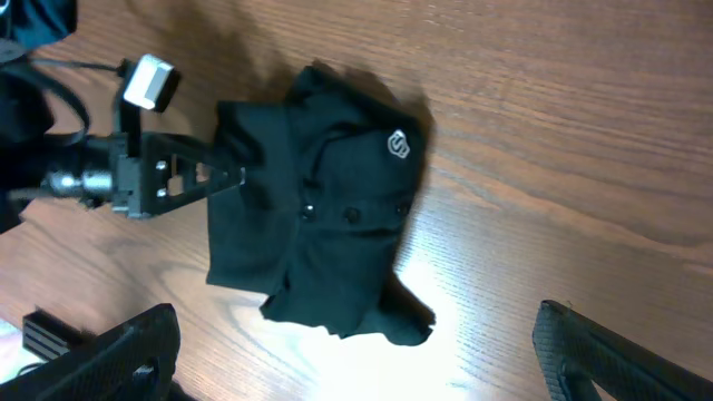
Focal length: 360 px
[request] you're the gripper. is the dark cloth at (305, 227) less than 400mm from your fingertips? Reply YES or NO.
[reply] YES
